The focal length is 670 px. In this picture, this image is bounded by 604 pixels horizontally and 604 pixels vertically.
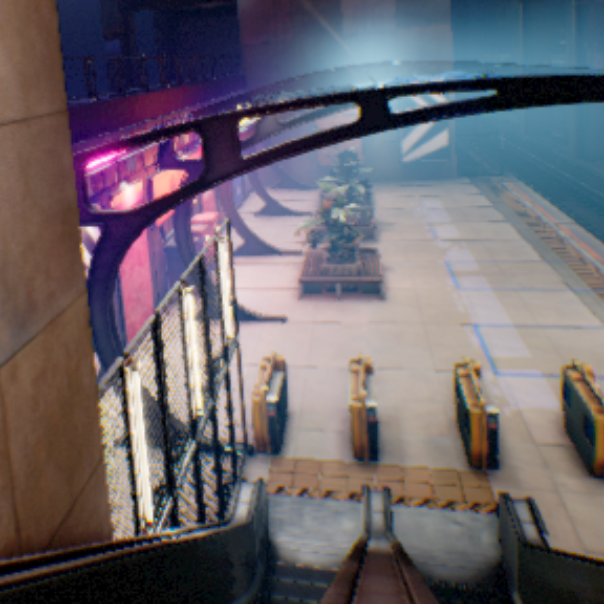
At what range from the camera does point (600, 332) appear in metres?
20.2

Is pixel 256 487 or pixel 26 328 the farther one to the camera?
pixel 256 487

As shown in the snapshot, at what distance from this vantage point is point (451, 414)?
1613cm

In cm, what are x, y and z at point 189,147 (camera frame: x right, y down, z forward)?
(-450, -620, 2618)

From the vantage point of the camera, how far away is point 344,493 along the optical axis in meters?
13.4

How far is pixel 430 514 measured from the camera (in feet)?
42.6

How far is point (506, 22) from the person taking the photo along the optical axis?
233 feet

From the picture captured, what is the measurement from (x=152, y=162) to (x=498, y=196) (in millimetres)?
21456

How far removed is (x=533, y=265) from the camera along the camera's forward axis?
84.4 ft

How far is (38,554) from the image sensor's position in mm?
4444

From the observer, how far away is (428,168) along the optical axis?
4191 cm

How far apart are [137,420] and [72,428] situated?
6.86 ft

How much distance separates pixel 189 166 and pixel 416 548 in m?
11.9

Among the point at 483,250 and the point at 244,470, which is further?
the point at 483,250

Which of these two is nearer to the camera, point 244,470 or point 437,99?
point 244,470

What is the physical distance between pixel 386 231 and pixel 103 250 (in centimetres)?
1914

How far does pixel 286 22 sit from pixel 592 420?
32.3 meters

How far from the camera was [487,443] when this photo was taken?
45.8ft

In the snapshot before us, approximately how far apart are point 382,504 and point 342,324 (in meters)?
10.00

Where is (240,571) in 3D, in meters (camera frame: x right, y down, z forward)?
(-0.93, 3.40, 9.74)

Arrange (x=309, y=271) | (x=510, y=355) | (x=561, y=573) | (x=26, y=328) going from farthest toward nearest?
(x=309, y=271) → (x=510, y=355) → (x=561, y=573) → (x=26, y=328)

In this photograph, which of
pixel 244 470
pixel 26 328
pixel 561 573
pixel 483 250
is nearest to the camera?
pixel 26 328

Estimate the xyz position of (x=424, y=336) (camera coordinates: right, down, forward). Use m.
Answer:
(3.13, 0.72, 20.02)
